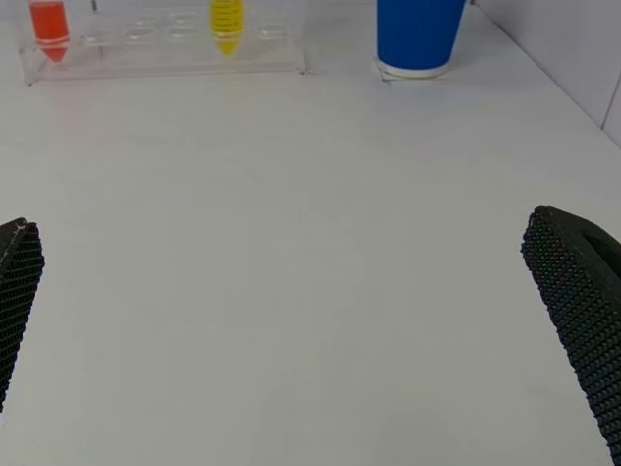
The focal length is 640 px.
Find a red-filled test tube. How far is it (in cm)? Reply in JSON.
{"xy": [47, 9], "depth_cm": 51.4}
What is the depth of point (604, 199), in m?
0.376
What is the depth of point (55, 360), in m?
0.289
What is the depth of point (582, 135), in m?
0.437
